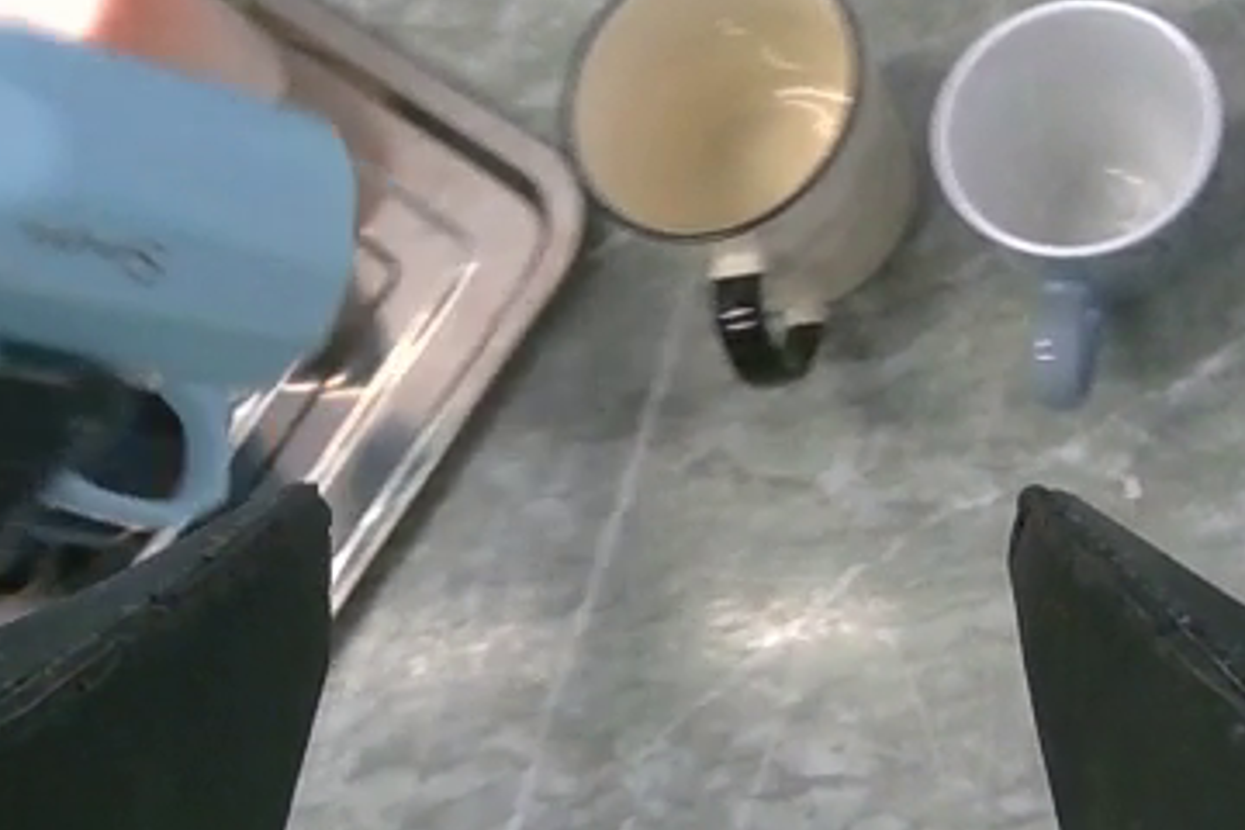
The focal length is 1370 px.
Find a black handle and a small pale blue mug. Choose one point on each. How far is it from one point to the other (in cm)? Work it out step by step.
Black handle: at (766, 357), depth ≈ 37.1 cm
Small pale blue mug: at (1080, 115), depth ≈ 38.4 cm
Offset across the image ≈ 11.2 cm
Depth offset = 38.4 - 37.1 = 1.3 cm
Straight-line distance = √(offset across the image² + depth offset²) = √(11.2² + 1.3²) = 11.3 cm
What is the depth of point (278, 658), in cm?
13.2
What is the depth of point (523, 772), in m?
0.44
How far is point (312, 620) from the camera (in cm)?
14.4
